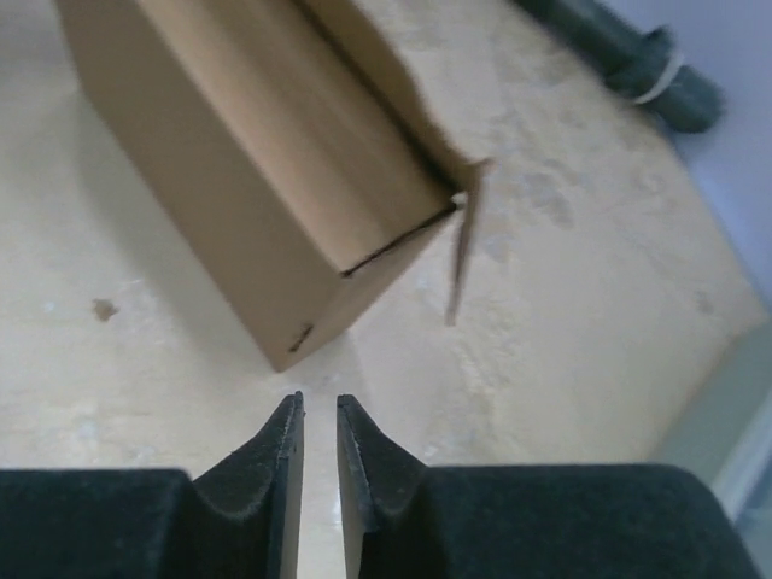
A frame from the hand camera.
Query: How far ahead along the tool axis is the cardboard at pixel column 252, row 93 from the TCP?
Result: roughly 113 millimeters
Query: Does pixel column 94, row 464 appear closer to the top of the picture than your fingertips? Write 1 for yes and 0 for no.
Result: 0
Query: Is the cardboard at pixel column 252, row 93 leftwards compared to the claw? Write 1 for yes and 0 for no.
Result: 1
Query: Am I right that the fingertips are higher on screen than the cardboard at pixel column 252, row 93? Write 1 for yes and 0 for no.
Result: 0
